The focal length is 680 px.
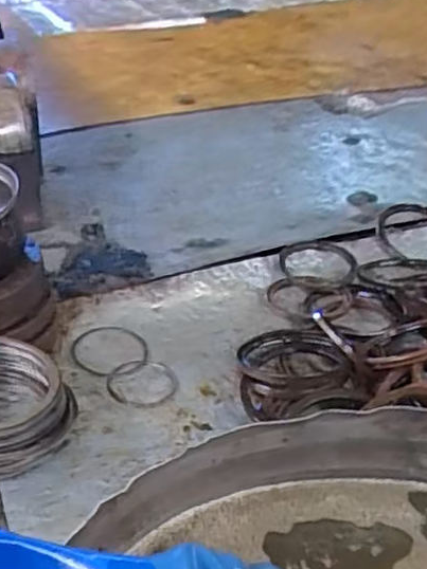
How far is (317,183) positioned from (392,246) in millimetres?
372

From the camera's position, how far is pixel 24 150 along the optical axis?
1.401 meters

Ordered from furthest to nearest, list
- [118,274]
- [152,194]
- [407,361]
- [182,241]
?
[152,194] → [182,241] → [118,274] → [407,361]

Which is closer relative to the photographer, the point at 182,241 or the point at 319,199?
the point at 182,241

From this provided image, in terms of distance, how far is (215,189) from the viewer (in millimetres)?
1746

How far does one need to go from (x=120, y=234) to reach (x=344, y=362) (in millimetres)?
629

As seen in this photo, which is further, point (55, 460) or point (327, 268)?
point (327, 268)

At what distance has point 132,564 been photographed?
0.320 metres

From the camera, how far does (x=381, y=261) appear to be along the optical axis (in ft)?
4.693

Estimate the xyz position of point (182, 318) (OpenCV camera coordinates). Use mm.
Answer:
(-55, 62, 1213)

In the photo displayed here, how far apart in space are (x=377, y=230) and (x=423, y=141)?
0.689 metres

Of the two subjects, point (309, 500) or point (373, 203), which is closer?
point (309, 500)

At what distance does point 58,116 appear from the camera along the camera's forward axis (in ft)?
6.838

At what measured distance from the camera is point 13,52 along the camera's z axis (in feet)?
5.609

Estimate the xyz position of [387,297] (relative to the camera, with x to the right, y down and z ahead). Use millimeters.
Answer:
(322, 29, 1315)

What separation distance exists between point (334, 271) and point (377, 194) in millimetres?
505

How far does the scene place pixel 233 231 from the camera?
1.537 metres

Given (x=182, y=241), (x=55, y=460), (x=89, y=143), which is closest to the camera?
(x=55, y=460)

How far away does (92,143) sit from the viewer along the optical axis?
1871 millimetres

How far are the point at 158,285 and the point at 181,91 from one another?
1290mm

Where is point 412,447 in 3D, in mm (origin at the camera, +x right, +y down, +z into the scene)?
(168, 139, 579)

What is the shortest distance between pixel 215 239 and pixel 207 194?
0.261 meters

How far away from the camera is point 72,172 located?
1.766 metres
